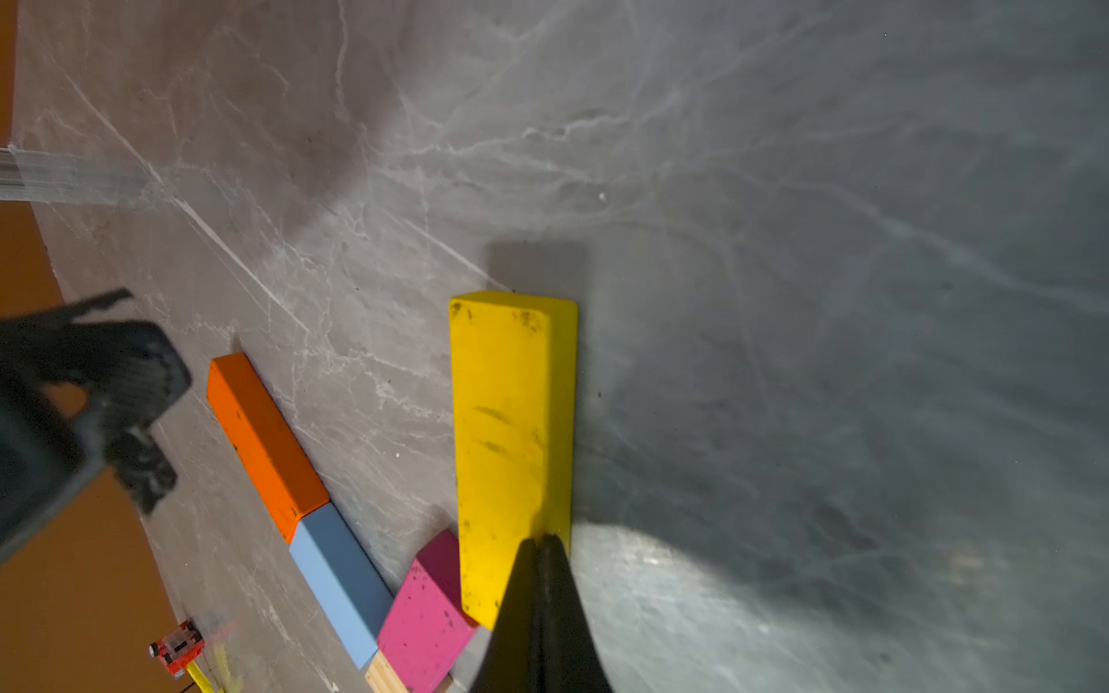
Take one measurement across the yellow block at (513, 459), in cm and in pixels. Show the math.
True size ≈ 3.1 cm
Edge pixels: (456, 459), (571, 459)
Apparent size = 571 − 456 = 115 px
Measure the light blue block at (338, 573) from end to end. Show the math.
True size ≈ 5.6 cm
Edge pixels: (304, 517), (377, 635)
Apparent size = √((377 − 304)² + (635 − 517)²) = 139 px
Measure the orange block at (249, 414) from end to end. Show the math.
True size ≈ 8.7 cm
Edge pixels: (218, 358), (305, 515)
Apparent size = √((305 − 218)² + (515 − 358)²) = 179 px
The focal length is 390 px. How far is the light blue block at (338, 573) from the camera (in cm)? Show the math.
Depth = focal length × true size / apparent size = 390 × 5.6 / 139 = 15.7 cm
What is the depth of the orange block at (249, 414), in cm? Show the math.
Depth = focal length × true size / apparent size = 390 × 8.7 / 179 = 19.0 cm
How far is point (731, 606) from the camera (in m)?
0.088
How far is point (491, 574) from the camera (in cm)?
10.6
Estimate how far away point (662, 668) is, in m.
0.102
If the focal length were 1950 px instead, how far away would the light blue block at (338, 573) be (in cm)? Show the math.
Depth = focal length × true size / apparent size = 1950 × 5.6 / 139 = 78.6 cm
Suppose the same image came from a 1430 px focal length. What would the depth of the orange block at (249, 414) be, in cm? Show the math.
Depth = focal length × true size / apparent size = 1430 × 8.7 / 179 = 69.5 cm
